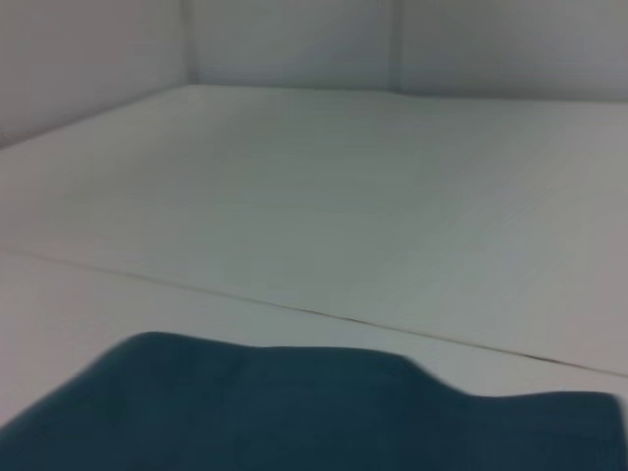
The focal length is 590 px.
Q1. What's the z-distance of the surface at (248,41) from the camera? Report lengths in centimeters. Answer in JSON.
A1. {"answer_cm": 101.5}

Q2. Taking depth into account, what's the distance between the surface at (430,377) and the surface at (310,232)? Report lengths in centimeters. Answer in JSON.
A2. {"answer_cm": 20.4}

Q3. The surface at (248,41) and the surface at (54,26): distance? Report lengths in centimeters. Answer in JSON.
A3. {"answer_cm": 30.3}

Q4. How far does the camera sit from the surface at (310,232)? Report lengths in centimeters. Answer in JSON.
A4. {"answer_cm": 49.0}

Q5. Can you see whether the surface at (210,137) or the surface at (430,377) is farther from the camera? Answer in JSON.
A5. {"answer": "surface at (210,137)"}

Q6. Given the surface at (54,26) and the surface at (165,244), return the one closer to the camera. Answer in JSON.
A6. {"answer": "surface at (165,244)"}

